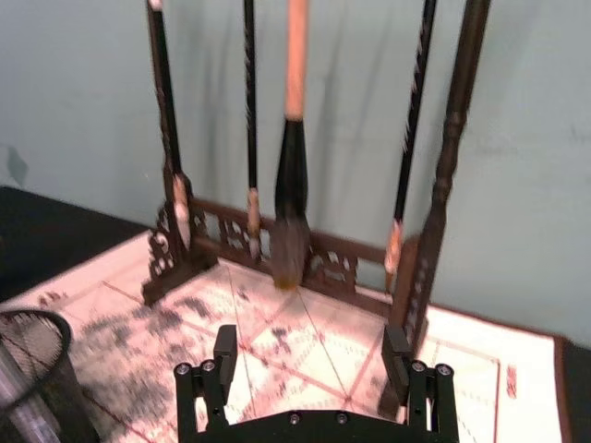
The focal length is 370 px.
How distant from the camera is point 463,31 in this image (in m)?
0.190

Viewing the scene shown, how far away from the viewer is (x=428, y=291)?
0.252 metres

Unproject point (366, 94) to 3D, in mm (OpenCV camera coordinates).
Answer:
(69, -121, 344)

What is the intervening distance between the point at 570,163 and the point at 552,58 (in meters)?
0.084

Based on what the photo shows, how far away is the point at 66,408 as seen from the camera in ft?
0.637

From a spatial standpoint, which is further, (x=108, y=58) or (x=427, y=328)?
(x=108, y=58)

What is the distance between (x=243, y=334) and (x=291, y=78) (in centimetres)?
22.5

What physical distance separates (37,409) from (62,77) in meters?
0.507

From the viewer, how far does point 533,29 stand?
275 millimetres

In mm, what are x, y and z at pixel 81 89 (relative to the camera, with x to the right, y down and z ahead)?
(-303, -189, 515)

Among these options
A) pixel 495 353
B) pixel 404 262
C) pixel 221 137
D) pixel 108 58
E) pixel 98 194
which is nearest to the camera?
pixel 404 262

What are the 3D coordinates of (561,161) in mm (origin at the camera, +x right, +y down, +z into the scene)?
(220, -49, 295)

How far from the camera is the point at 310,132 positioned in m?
0.382

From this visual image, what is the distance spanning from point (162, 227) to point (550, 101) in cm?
35.8

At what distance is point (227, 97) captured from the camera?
41.2cm

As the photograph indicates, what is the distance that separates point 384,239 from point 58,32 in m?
0.515

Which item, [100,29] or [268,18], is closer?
[268,18]

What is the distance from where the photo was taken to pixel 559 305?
0.334 m

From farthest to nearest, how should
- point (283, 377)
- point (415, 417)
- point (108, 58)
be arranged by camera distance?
point (108, 58), point (283, 377), point (415, 417)

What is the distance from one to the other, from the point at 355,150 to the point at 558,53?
17.7 cm

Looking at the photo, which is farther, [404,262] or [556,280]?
[556,280]

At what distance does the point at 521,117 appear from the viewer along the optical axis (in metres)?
0.297

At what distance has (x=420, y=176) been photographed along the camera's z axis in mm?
348
